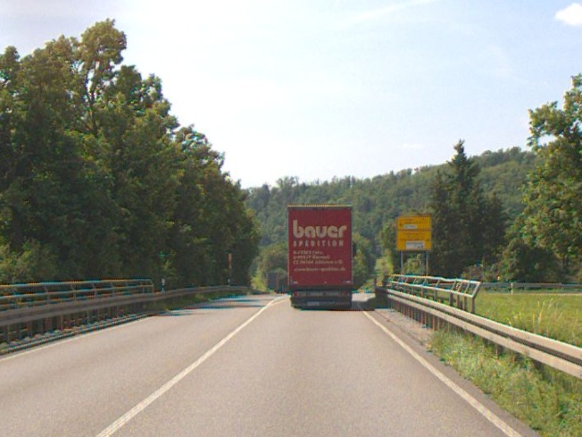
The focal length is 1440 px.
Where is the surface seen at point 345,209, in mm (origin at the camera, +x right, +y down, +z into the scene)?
(2153, -314, 56113)

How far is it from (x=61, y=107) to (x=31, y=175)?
290 centimetres

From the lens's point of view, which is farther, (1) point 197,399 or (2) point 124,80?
(2) point 124,80

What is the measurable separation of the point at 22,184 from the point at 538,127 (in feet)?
109

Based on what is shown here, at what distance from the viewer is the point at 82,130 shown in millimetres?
68900

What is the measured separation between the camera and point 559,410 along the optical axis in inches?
594

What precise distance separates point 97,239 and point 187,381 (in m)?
39.1

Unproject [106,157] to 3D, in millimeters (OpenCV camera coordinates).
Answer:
(-7944, -2493, 62206)

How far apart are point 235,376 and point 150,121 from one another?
57.2m

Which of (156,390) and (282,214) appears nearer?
(156,390)

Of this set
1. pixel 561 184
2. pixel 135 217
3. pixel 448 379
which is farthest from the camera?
pixel 561 184

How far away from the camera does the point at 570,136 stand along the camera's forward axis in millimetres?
79657

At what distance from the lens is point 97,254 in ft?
203

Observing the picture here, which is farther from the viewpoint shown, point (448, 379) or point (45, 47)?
point (45, 47)

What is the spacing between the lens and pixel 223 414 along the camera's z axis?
15.6m

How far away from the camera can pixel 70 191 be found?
5937 centimetres

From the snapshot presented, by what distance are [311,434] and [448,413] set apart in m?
2.54

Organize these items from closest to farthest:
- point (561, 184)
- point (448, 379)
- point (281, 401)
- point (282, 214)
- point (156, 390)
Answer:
point (281, 401)
point (156, 390)
point (448, 379)
point (282, 214)
point (561, 184)

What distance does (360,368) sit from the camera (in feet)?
75.8

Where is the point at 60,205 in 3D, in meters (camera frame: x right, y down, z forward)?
(-9.19, -0.51, 57.59)

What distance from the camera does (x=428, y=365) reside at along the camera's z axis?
78.6ft

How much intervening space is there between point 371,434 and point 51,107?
47.2 m

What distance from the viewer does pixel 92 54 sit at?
66.8m
